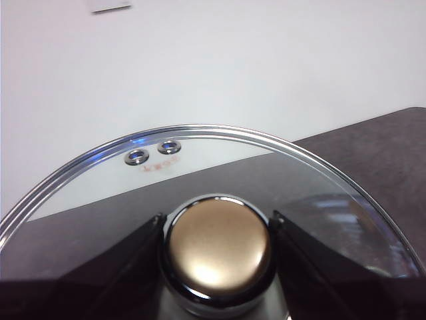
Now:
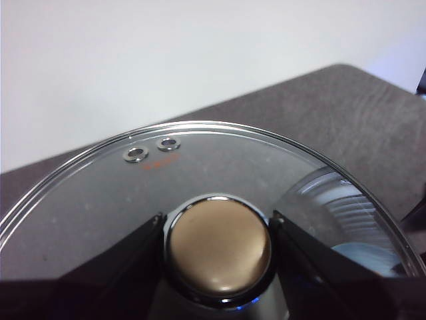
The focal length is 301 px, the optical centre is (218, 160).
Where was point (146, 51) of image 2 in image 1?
[230, 97]
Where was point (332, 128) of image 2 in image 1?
[405, 167]
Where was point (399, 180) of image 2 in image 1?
out of view
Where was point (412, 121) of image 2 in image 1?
out of view
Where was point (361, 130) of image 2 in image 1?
out of view
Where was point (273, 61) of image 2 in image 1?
[344, 105]
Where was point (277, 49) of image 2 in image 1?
[348, 94]
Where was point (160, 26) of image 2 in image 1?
[243, 78]
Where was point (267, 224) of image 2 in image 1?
on the gripper
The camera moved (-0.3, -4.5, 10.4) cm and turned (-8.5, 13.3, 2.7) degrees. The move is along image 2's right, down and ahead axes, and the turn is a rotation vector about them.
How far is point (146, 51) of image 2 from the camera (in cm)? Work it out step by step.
Same point in image 1: (230, 97)
Lens distortion: small
With the camera's turn undone = (230, 97) rotated by (8.5, -13.3, -2.7) degrees = (154, 48)
Shift in x = 154 - 146 = 8 px, too small to triangulate
Depth by eye ≈ 71.1 cm
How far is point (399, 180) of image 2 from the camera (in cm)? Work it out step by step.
Same point in image 1: out of view, so can't triangulate
Depth by eye ≈ 67.5 cm
